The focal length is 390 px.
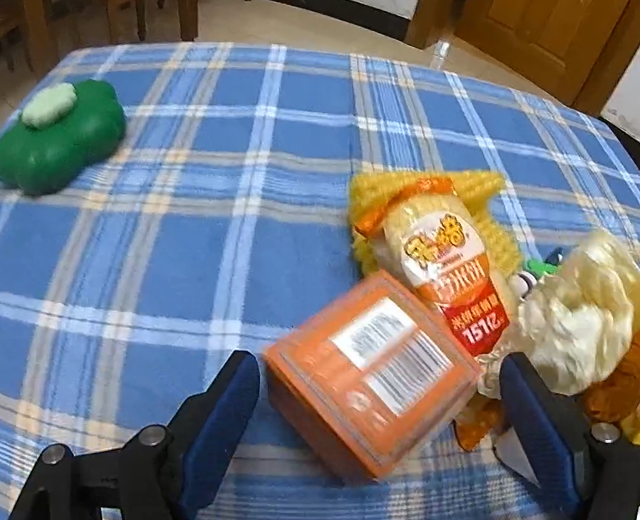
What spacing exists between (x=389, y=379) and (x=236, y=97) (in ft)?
0.712

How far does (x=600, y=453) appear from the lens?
0.056 metres

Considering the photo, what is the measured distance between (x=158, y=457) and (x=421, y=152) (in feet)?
0.699

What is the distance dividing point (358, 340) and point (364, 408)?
18 millimetres

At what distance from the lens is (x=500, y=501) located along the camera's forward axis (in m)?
0.113

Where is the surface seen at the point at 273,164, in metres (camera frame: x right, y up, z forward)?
(-0.026, 0.051, 0.204)

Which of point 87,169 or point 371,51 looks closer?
point 87,169

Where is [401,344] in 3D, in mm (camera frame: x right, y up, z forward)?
(21, -22, 97)

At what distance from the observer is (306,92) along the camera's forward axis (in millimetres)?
252

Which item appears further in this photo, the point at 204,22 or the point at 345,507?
the point at 204,22

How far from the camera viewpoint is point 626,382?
9.5 cm

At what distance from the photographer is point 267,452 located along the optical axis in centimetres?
12.2

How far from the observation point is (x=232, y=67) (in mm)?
267

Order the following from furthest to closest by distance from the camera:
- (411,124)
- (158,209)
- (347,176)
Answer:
(411,124)
(347,176)
(158,209)

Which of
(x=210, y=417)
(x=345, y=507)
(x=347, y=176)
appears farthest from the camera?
(x=347, y=176)

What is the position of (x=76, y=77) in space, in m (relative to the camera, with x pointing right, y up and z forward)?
(-0.216, 0.151, 0.254)

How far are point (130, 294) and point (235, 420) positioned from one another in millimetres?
86

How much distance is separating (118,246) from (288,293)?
0.085 meters

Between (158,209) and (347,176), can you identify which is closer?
(158,209)

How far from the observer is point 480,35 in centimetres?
167.8

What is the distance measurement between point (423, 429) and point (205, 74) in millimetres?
273

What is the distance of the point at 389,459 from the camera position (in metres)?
0.082

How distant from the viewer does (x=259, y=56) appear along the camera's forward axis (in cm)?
28.0
